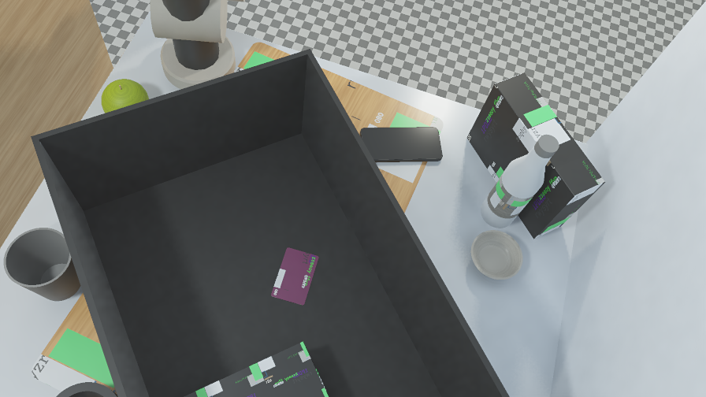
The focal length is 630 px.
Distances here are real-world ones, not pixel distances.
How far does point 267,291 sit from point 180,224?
18.0cm

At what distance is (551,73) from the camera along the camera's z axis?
7.828 ft

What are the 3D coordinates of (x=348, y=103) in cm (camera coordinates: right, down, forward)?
(-0.8, -17.6, 116.4)

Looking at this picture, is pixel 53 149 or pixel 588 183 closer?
pixel 53 149

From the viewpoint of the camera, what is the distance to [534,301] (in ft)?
3.386

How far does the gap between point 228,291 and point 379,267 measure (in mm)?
238

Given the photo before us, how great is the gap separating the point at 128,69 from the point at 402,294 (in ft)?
2.123

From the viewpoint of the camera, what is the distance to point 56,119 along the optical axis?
1.309 metres

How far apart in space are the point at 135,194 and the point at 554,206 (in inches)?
26.63

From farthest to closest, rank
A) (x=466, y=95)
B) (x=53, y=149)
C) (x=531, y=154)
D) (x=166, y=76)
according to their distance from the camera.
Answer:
1. (x=466, y=95)
2. (x=166, y=76)
3. (x=531, y=154)
4. (x=53, y=149)

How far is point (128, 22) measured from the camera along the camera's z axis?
7.431 feet

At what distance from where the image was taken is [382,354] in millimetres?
960

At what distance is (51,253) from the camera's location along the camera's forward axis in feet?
3.073

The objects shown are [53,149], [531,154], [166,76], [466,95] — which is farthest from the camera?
[466,95]

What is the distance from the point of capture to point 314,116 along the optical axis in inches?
39.68

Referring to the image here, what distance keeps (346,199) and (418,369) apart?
28.7 cm

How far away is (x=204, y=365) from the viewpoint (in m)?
0.922

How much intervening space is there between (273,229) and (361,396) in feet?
0.982

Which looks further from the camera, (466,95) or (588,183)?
(466,95)

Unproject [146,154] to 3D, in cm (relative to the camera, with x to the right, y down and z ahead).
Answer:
(-31.4, -6.7, 95.6)

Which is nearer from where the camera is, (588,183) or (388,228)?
(388,228)

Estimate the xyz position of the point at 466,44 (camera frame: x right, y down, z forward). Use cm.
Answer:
(43.3, -58.9, 240.2)

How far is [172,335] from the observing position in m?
0.936
